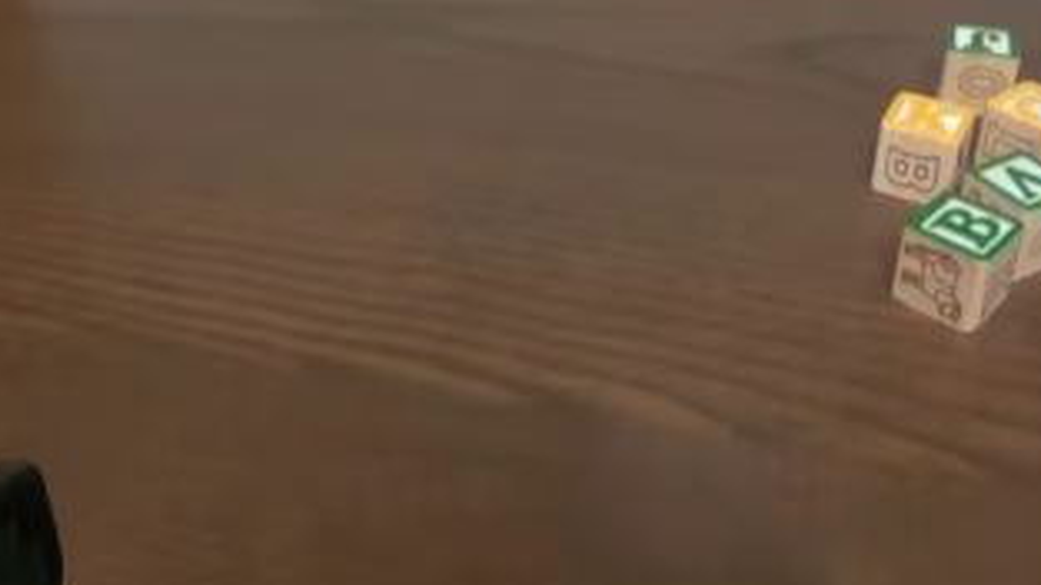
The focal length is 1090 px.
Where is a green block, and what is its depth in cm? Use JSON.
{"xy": [952, 221], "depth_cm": 35.8}
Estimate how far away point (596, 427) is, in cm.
32.3
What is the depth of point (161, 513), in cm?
29.8
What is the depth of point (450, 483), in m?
0.305
